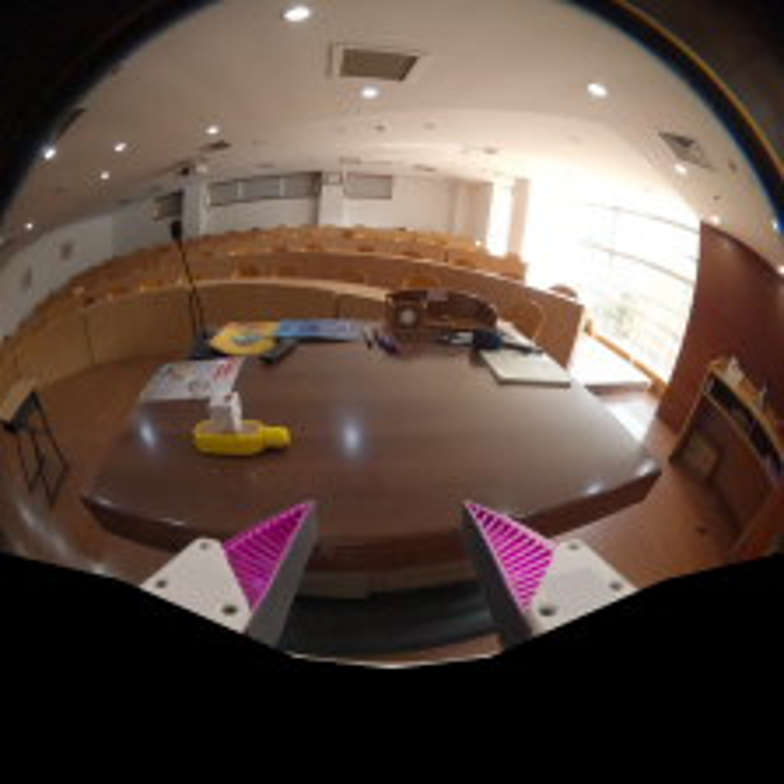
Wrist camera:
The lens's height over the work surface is 358 mm.
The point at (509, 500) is 0 mm above the work surface.
